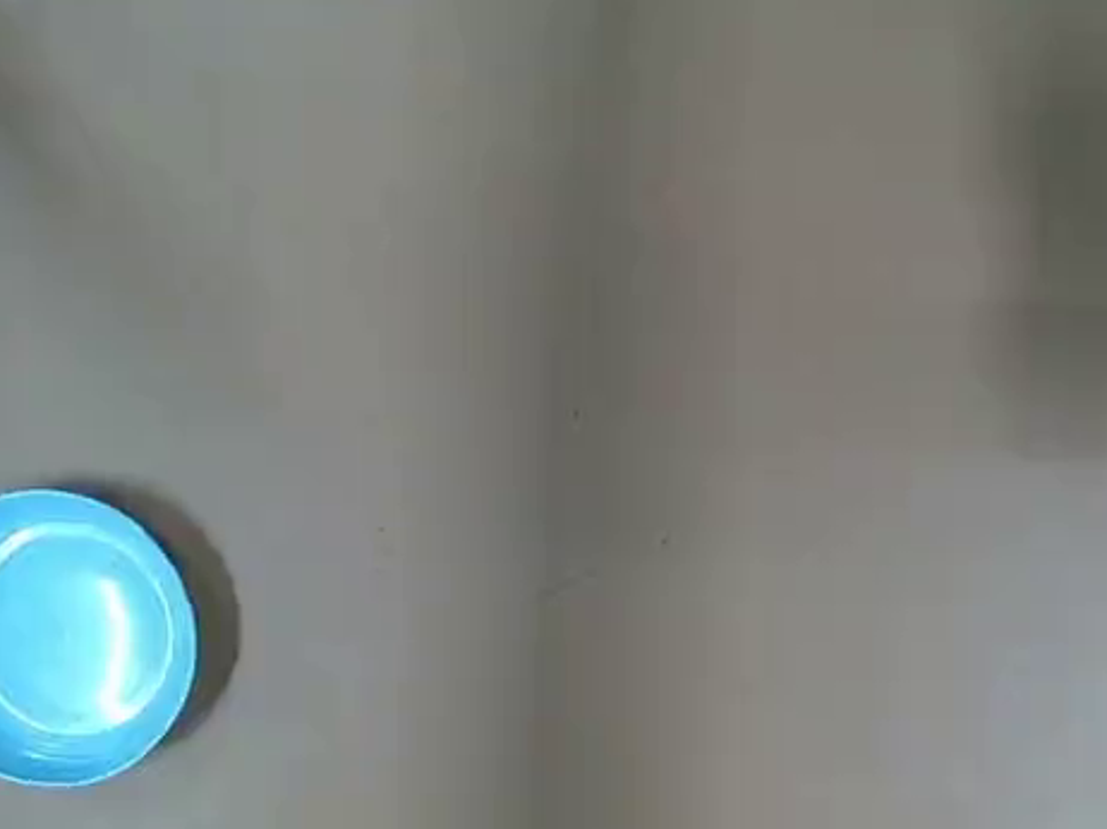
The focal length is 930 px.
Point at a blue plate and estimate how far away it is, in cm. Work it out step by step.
Position in the image: (53, 672)
Opposite edges: (55, 492), (55, 784)
Apparent span = 784 − 492 = 292 px
Actual span ≈ 20.0 cm
Depth = focal length × actual span / apparent span = 930 × 20.0 / 292 = 63.7 cm
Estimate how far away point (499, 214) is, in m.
0.610
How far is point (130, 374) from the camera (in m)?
0.623
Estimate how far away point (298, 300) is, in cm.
61.7
